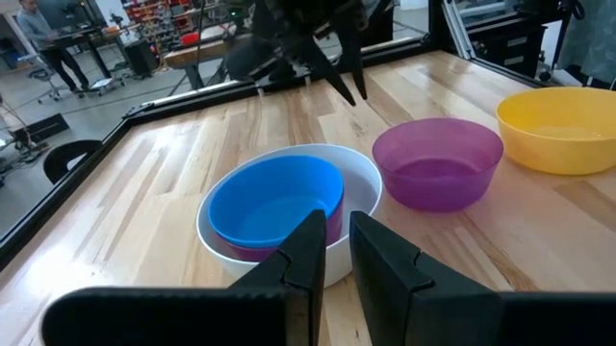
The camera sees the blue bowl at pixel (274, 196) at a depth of 0.339 m.
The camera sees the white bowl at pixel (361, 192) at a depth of 0.303 m.
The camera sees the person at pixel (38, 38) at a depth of 3.389 m.
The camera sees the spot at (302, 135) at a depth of 0.519 m.
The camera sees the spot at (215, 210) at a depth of 0.285 m.
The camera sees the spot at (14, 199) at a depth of 2.346 m.
